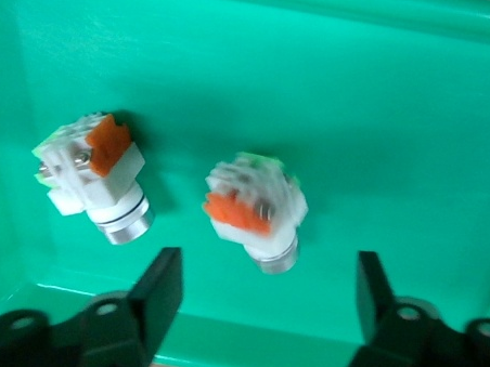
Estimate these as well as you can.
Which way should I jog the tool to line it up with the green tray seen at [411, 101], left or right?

right

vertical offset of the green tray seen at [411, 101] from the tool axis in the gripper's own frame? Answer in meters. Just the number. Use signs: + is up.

0.071

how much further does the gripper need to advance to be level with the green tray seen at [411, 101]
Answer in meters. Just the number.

0.039

